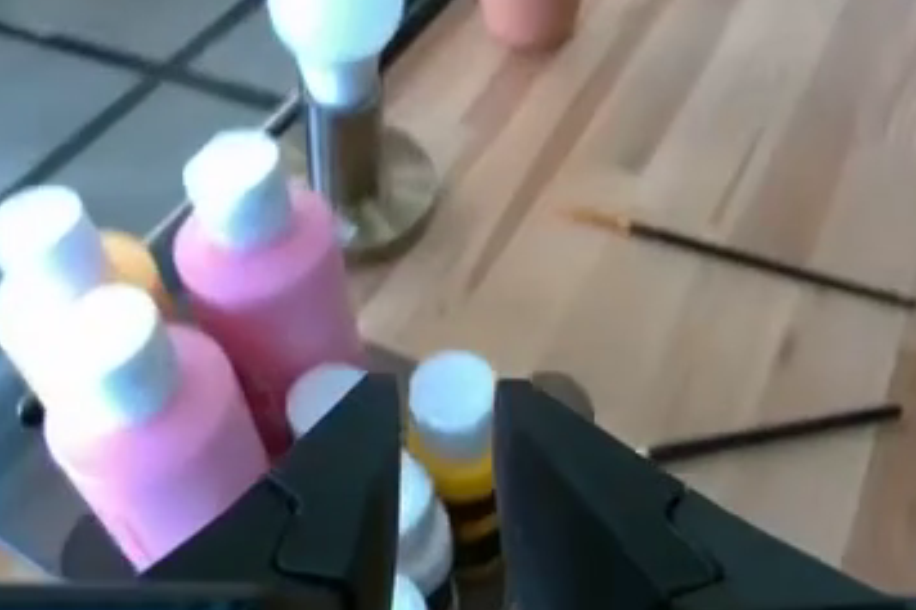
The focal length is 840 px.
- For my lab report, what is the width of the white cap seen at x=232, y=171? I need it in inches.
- 1.1 in
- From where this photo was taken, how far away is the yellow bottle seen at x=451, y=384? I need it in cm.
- 24.6 cm
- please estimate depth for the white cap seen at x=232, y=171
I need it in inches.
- 9.0 in
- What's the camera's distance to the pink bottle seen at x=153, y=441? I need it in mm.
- 201 mm
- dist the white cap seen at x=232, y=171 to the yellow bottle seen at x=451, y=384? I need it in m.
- 0.088 m
